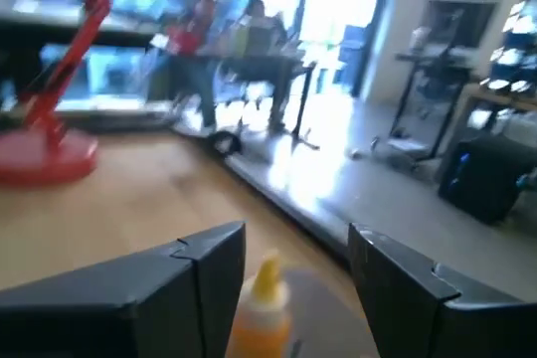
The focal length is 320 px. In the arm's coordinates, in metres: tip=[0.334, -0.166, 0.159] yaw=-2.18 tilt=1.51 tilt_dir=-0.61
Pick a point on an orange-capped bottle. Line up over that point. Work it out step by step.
Orange-capped bottle: pixel (264, 308)
Spot straight below the gripper: below the picture
Offset right in the picture ~ -0.005 m
Offset up in the picture ~ 0.038 m
Picture right, in the arm's axes = (cos(yaw), sin(yaw)) = (cos(-2.18), sin(-2.18)) = (-0.572, -0.820)
Picture up, in the arm's axes = (-sin(yaw), cos(yaw)) = (0.820, -0.572)
Move = offset right * picture right + offset up * picture up = -0.005 * (-0.572, -0.820) + 0.038 * (0.820, -0.572) = (0.034, -0.018) m
New position = tip + move = (0.334, -0.166) + (0.034, -0.018) = (0.368, -0.184) m
Distance to move = sqrt(0.034**2 + (-0.018)**2) = 0.038 m
Lined up before the move (within 0.02 m)? 0.038 >= 0.02, so no
